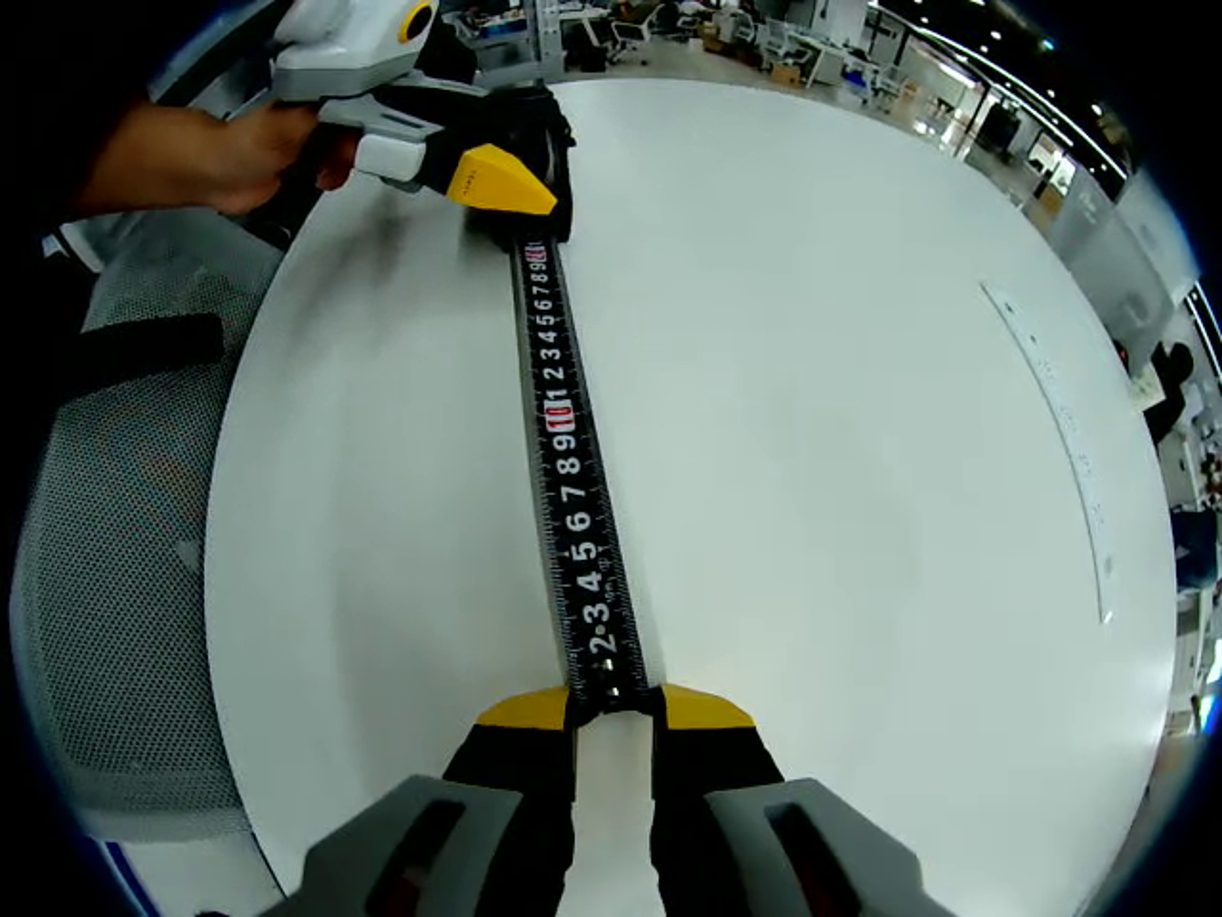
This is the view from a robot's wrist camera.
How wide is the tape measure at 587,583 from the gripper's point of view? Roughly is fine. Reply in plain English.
In reality, the tape measure at 587,583 is 2 cm wide.
